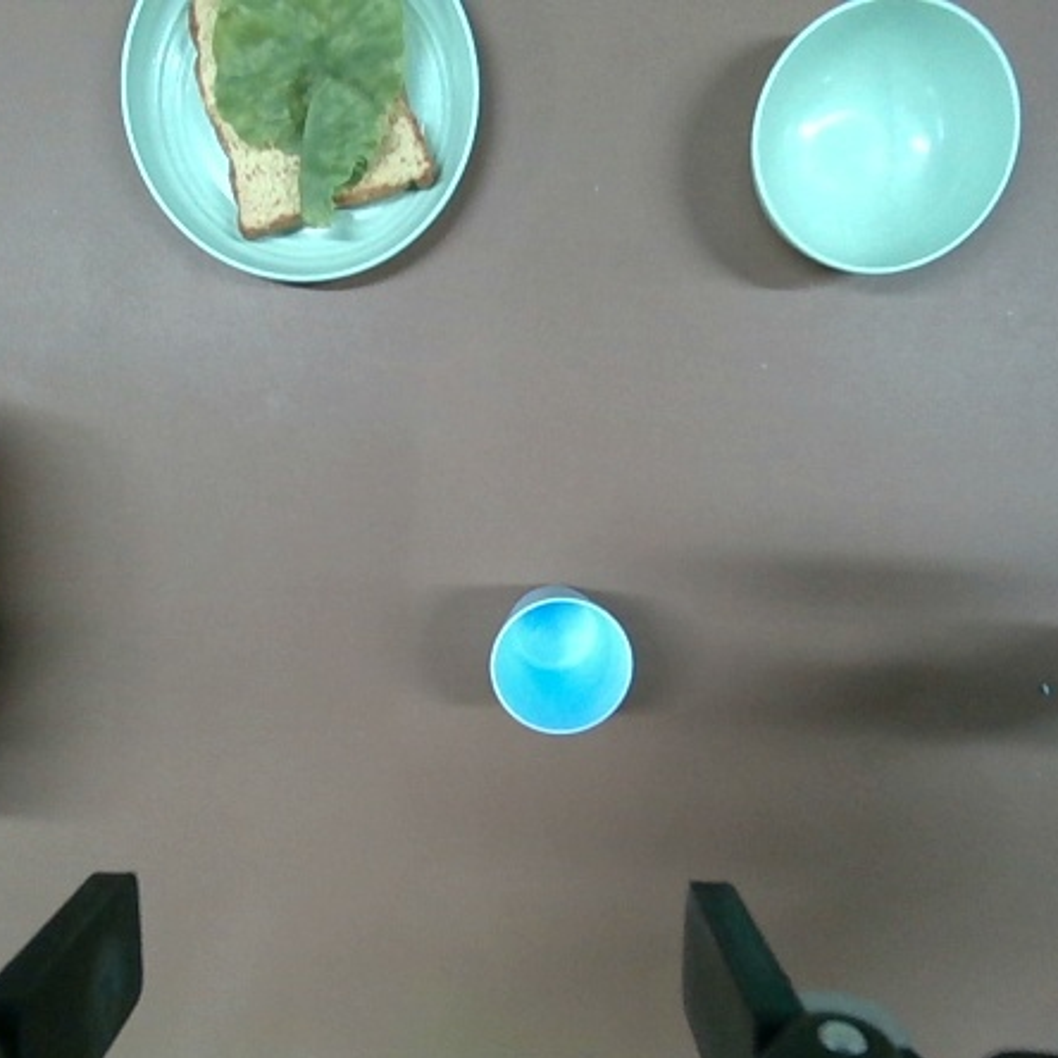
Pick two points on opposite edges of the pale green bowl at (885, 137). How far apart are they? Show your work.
True size ≈ 13.3 cm
Edge pixels: (754, 137), (1018, 137)
Size in the image = 1018 - 754 = 264 px
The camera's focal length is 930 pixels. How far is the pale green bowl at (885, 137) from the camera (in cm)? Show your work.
Distance from the camera = focal length * true size / size in the image = 930 * 13.3 / 264 = 46.9 cm
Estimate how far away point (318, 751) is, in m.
0.61
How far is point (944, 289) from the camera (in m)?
0.53
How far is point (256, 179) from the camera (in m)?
0.52
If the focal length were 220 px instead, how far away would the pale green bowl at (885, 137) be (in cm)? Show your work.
Distance from the camera = focal length * true size / size in the image = 220 * 13.3 / 264 = 11.1 cm
